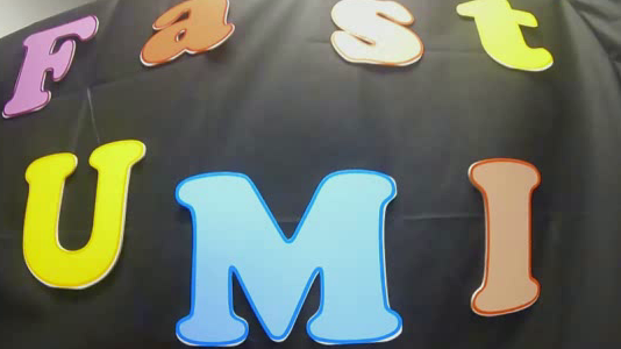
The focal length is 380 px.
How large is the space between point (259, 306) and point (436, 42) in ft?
2.180

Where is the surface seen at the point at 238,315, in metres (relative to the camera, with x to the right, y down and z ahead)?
(-0.108, 0.236, 0.511)

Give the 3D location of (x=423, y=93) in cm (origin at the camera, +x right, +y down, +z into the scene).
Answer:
(20.5, -17.6, 65.3)

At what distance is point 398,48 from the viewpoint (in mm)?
699

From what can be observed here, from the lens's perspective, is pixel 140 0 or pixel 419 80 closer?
pixel 419 80

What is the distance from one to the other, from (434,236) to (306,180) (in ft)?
0.737

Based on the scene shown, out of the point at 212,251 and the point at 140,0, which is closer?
the point at 212,251

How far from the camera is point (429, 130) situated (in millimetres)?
622

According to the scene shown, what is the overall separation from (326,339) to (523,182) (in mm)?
456

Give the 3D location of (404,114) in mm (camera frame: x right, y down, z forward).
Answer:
(162, -124, 635)

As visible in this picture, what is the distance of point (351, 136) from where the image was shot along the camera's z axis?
617 mm

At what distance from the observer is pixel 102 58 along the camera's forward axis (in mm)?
728

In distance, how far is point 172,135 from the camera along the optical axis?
0.634 m

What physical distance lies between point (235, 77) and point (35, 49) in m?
0.632

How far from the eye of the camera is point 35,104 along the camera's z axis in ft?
2.248

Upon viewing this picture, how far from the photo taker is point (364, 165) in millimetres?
596

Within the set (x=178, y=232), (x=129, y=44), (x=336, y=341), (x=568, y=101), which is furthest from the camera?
(x=129, y=44)

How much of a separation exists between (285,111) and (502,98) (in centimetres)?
41.5

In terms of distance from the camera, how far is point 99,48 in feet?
2.431

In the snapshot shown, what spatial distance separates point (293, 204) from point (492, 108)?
1.393ft

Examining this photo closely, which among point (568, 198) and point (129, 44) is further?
point (129, 44)

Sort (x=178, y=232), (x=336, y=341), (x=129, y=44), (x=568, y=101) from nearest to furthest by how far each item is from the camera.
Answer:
(x=336, y=341) → (x=178, y=232) → (x=568, y=101) → (x=129, y=44)

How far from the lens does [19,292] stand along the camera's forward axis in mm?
538
